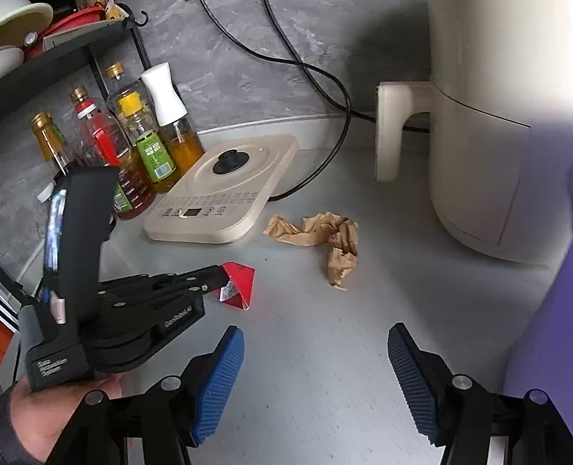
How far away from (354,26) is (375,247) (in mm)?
293

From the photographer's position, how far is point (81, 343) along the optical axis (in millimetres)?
101

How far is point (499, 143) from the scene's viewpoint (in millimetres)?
142

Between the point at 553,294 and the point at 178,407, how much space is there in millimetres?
166

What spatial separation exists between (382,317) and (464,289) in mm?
76

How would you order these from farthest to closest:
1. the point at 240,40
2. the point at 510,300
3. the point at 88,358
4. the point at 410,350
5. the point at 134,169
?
the point at 134,169 > the point at 240,40 > the point at 510,300 > the point at 88,358 > the point at 410,350

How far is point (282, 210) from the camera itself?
333mm

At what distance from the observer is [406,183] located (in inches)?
12.46

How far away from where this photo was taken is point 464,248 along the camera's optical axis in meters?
0.23

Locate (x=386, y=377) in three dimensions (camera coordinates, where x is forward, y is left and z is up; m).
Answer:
(0.168, -0.068, -0.100)

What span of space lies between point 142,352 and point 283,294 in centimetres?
14.5

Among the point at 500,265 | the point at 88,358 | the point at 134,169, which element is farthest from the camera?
the point at 134,169

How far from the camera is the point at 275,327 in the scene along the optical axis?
0.22 m

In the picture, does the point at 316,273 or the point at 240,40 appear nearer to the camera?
the point at 316,273

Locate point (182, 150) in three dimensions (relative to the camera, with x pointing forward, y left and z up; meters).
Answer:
(0.448, 0.179, 0.141)

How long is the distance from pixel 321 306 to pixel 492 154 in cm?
17.9

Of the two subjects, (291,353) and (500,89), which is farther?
(291,353)

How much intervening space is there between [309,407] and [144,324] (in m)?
0.12

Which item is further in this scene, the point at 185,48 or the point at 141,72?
the point at 141,72

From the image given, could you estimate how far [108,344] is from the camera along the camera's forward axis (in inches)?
4.18

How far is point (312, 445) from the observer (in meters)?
0.15

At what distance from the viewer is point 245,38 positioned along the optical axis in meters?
0.35

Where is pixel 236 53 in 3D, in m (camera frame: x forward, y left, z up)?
(0.369, 0.084, 0.279)
